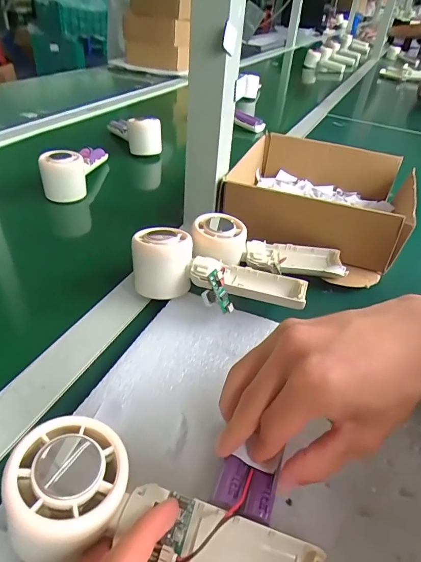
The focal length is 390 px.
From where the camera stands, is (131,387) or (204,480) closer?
(204,480)

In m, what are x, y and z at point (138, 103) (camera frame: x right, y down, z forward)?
(-0.186, -0.458, 1.005)

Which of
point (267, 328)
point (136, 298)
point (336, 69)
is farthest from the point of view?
point (336, 69)

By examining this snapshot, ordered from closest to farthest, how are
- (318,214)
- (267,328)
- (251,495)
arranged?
(251,495)
(267,328)
(318,214)

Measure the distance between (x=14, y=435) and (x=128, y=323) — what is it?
0.405 ft

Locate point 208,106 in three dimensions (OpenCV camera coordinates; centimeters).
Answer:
(-0.2, -17.9, 40.1)

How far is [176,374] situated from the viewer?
0.990ft

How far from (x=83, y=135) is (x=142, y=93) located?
0.609ft

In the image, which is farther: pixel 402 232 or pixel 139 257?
pixel 402 232

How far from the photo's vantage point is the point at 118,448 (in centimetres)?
20.0

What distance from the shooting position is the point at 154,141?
66.6cm

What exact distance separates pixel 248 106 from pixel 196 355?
3.141ft

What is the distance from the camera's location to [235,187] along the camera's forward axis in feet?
1.435

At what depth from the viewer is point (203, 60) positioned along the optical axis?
0.371 metres

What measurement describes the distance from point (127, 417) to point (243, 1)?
0.380 metres

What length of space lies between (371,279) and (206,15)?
0.306m

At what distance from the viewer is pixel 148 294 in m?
0.368

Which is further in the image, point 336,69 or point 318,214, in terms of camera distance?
point 336,69

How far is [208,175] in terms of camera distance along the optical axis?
17.55 inches

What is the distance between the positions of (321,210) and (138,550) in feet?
1.150

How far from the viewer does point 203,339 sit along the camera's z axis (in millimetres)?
333

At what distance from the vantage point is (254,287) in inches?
14.96

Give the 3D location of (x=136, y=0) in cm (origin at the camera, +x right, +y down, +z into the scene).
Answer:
(-23.8, -90.6, 125.9)
